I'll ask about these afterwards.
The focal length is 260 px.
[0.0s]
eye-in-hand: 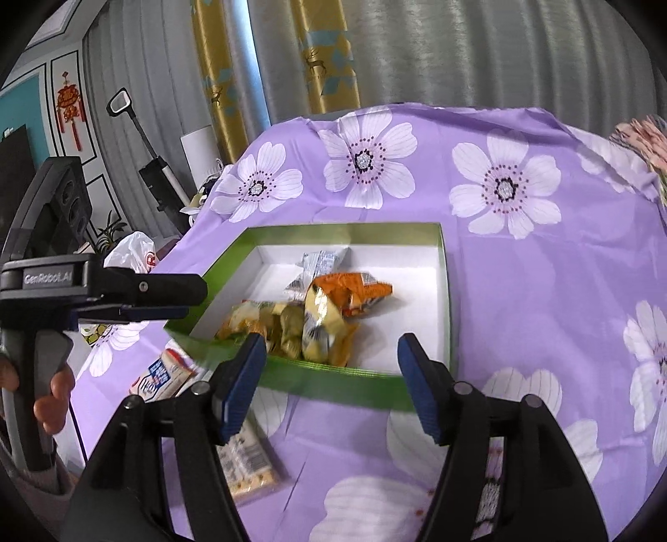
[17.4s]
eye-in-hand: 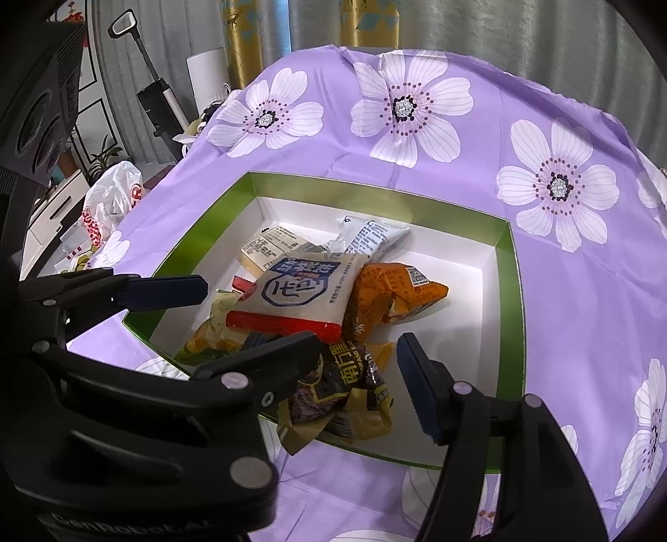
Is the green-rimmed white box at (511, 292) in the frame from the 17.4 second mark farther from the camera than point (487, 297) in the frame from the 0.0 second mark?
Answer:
no
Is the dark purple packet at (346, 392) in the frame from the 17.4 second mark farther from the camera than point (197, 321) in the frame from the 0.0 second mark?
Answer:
no
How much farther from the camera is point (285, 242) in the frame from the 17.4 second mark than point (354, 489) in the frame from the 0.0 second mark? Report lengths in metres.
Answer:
0.099 meters
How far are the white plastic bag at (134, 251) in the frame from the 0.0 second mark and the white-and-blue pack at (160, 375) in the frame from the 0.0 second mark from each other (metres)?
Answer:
0.626 meters
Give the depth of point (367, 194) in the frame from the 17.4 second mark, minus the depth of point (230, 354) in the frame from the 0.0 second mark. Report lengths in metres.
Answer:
0.030 meters
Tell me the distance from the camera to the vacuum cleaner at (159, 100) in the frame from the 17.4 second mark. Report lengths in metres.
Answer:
0.767 meters
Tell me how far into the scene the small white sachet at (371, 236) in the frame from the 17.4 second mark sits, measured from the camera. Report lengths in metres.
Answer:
0.216 meters
